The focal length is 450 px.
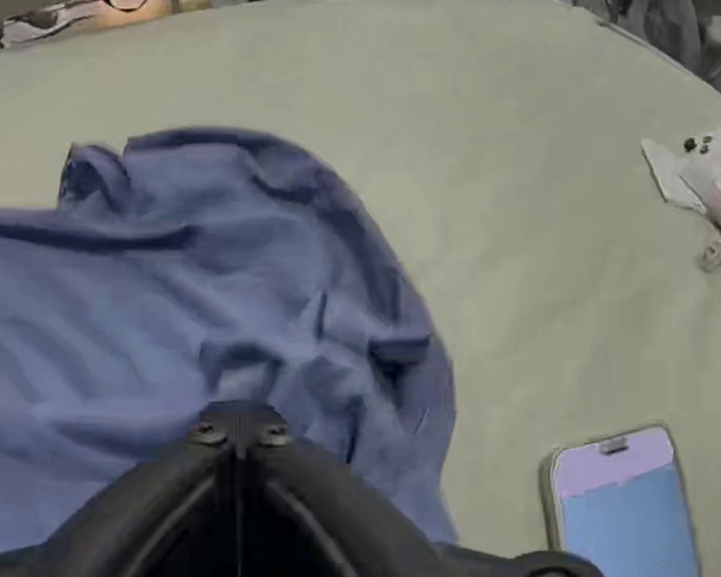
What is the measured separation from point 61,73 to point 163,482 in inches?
29.41

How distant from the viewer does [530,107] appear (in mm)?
424

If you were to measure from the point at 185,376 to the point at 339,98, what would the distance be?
344 millimetres

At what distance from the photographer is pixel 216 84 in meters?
0.466

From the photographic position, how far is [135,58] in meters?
0.564

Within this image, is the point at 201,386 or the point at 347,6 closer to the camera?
the point at 201,386

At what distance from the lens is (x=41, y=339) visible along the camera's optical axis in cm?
20.5

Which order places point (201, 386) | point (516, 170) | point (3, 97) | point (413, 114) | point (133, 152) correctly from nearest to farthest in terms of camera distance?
point (201, 386), point (133, 152), point (516, 170), point (413, 114), point (3, 97)

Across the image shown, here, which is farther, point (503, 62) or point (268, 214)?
point (503, 62)

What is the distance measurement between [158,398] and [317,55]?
1.637ft

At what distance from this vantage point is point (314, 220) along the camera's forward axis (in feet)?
0.887

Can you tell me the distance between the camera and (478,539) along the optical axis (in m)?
0.172

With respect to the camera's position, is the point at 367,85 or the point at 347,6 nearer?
the point at 367,85

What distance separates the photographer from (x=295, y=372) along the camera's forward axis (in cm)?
17.9

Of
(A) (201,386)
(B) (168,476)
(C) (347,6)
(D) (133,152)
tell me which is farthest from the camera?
(C) (347,6)

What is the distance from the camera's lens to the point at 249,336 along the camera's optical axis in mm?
190

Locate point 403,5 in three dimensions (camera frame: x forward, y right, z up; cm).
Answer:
(75.1, 11.0, 52.9)

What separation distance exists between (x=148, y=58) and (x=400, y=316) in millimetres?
603

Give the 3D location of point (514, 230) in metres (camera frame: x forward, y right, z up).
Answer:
(0.296, 0.105, 0.035)

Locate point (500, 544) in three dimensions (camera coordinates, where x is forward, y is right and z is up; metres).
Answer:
(0.170, 0.064, -0.107)

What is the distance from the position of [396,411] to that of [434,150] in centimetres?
24.0

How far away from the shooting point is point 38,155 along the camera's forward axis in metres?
0.359

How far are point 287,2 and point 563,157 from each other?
0.731 meters
